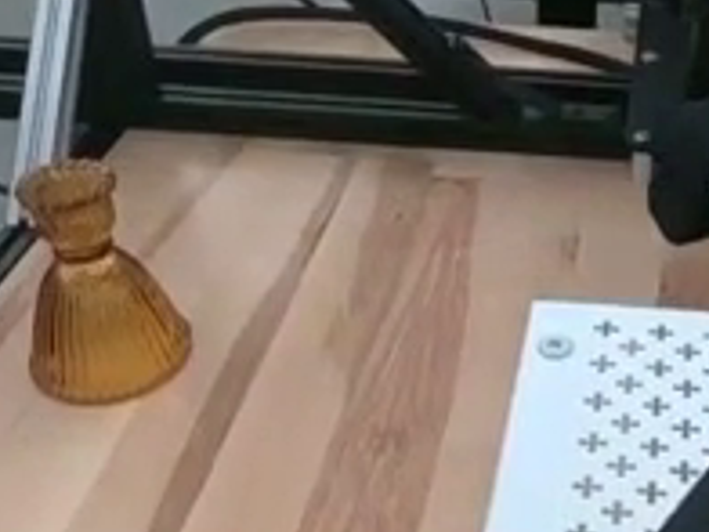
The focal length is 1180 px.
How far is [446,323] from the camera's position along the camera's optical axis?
1.870 feet

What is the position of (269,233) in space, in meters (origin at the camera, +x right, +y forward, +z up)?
(-0.041, 0.651, 0.017)

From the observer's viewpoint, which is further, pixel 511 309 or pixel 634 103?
pixel 634 103

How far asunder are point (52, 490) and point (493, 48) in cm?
42.8

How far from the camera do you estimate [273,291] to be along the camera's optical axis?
60.6 cm

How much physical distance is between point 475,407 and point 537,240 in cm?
13.7

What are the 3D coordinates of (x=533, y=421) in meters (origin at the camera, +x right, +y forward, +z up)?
(0.047, 0.305, -0.040)

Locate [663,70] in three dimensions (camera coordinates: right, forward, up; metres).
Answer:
(0.184, 0.692, 0.118)

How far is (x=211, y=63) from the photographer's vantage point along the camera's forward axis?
76.9cm

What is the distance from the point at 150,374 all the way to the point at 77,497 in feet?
0.23

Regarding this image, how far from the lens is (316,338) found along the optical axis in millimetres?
569

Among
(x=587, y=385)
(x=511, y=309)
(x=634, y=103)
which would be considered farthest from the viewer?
(x=634, y=103)

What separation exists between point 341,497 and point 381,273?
15.6cm

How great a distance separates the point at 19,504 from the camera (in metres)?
0.50

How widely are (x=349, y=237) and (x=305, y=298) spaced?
58mm

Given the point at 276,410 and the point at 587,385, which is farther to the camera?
the point at 276,410

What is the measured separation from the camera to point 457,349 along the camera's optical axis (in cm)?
55.3

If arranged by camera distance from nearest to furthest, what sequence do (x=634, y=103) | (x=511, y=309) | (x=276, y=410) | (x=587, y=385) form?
(x=587, y=385) < (x=276, y=410) < (x=511, y=309) < (x=634, y=103)

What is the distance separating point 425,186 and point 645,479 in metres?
0.41

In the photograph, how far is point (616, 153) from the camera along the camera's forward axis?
0.68 metres

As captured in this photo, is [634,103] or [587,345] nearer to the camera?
[587,345]

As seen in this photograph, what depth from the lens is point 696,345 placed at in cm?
32.3

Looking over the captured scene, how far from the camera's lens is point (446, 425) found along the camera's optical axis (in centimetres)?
51.1
